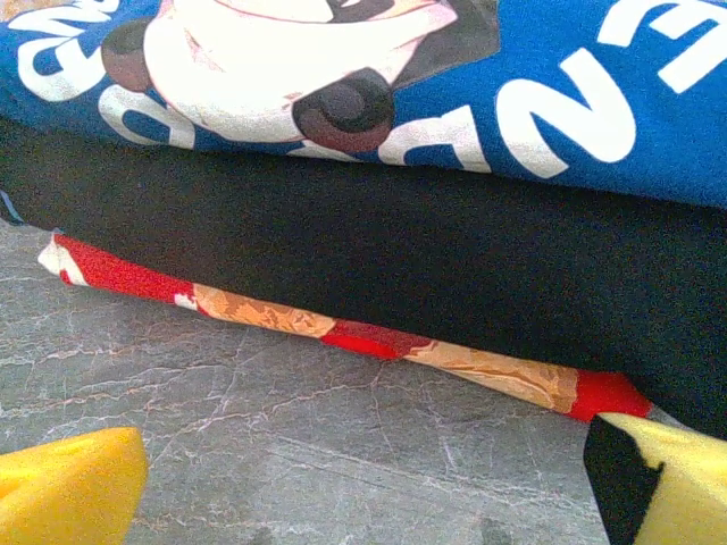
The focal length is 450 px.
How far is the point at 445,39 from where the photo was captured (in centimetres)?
10.4

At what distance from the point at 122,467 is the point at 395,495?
0.285ft

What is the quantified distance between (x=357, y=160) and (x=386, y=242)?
0.077 ft

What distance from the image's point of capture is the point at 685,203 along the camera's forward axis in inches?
4.18

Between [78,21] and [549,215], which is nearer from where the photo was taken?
[549,215]

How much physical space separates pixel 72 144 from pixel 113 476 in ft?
0.346

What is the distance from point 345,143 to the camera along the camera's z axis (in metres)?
0.117

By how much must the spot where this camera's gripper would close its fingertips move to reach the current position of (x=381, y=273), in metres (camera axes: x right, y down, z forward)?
(0.005, -0.035, 0.032)

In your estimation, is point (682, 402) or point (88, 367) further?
point (88, 367)

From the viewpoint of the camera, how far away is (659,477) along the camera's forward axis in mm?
71

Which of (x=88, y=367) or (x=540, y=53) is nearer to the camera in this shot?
(x=540, y=53)

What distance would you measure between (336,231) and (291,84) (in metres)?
0.039

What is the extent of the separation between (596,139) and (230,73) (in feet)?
0.297

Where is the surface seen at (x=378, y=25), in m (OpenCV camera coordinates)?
(0.005, -0.061, 0.109)

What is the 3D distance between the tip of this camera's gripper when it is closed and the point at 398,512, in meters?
0.061

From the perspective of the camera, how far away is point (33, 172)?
5.57 inches

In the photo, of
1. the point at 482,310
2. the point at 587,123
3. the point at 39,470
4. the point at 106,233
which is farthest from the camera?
the point at 106,233

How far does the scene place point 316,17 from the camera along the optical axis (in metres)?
0.114

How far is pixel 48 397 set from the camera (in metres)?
0.168

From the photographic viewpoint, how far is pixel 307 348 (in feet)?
0.576

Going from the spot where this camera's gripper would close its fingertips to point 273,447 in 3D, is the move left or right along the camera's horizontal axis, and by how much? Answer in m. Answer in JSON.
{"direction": "left", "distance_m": 0.030}

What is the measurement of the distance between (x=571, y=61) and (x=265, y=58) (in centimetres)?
7.3

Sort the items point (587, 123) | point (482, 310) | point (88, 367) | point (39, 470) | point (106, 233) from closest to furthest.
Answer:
point (39, 470)
point (587, 123)
point (482, 310)
point (106, 233)
point (88, 367)

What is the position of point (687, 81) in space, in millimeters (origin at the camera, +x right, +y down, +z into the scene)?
(71, -41, 95)

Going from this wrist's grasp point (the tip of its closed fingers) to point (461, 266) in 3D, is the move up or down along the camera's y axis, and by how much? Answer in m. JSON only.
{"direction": "up", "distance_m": 0.037}

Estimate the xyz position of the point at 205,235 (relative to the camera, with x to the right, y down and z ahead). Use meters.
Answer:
(-0.047, -0.012, 0.137)

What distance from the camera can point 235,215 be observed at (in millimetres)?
131
